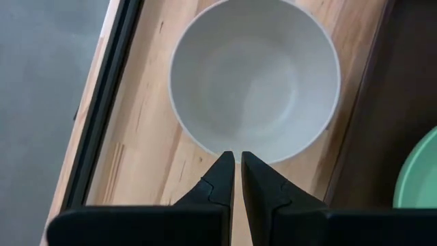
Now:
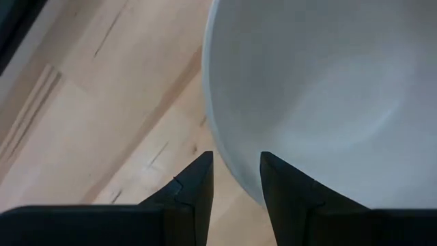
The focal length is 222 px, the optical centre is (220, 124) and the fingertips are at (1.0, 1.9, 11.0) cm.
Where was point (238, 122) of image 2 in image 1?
[211, 133]
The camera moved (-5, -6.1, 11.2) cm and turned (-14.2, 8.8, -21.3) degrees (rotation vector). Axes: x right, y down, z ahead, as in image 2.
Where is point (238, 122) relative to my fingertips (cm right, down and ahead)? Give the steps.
Match in image 1: (211, 133)
Lens distortion: small
With the camera's turn undone = (211, 133) rotated by (14.2, -8.8, 21.3) degrees = (184, 68)
Disparity in x = 184 − 238 = -54 px
Pixels from centre = 184 − 220 = -36 px
Depth = (focal length × move right − pixels from centre × move ahead) / disparity = (222 × (-5) − (-36) × 11.2) / (-54) = (-1110 − (-403.2)) / (-54) = -706.8 / (-54) = 13.1 cm
Right of the camera = (x − centre x) × depth / focal length = (238 − 220) × 13.1 / 222 = 1.1 cm
Down from the camera = (y − centre y) × depth / focal length = (122 − 124) × 13.1 / 222 = -0.1 cm
From the fingertips = (right, down, depth) − fingertips = (1.1, -0.1, 13.1) − (1.0, 1.9, 11.0) = (0.1, -2.0, 2.1) cm
Would closing now pinch that exact spot? no
